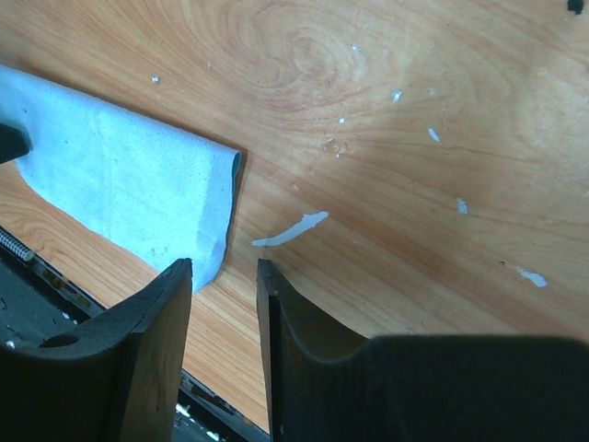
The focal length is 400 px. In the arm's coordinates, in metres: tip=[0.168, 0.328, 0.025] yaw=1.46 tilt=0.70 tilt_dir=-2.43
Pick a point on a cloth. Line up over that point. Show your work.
Cloth: at (135, 175)
Where the gripper would land: (238, 258)
Offset right in the image ≈ -0.048 m
Offset up in the image ≈ 0.028 m
Image right, in the arm's axes = (cos(yaw), sin(yaw)) = (cos(1.46), sin(1.46)) = (0.111, 0.994)
Image up, in the arm's axes = (-sin(yaw), cos(yaw)) = (-0.994, 0.111)
Move = offset right × image right + offset up × image up = -0.048 × (0.111, 0.994) + 0.028 × (-0.994, 0.111) = (-0.033, -0.045) m
Goal = tip + move = (0.168, 0.328) + (-0.033, -0.045) = (0.135, 0.283) m
Distance to move = √((-0.033)² + (-0.045)²) = 0.056 m
Lined up already (within 0.02 m)? 0.056 ≥ 0.02, so no
